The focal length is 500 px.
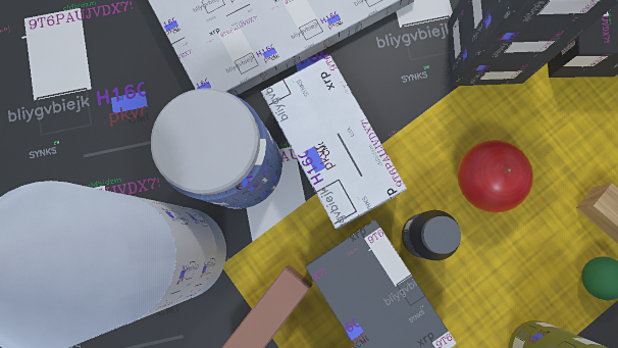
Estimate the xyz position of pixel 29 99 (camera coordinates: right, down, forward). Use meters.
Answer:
(-0.284, -0.076, 0.533)

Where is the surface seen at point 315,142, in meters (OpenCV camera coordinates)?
(0.007, -0.027, 0.435)

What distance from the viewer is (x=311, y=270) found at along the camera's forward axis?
0.435m

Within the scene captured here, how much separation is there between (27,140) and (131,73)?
12.2 cm

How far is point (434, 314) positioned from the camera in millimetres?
424

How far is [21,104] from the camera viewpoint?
0.533 metres

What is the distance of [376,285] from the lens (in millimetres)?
430

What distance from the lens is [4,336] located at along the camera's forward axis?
0.245 m

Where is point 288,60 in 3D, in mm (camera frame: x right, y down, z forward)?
(-20, -113, 501)

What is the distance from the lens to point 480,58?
42.8cm

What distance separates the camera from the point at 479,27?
15.94 inches

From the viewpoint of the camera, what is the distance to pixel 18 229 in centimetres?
23.3

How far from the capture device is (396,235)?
49.3 centimetres
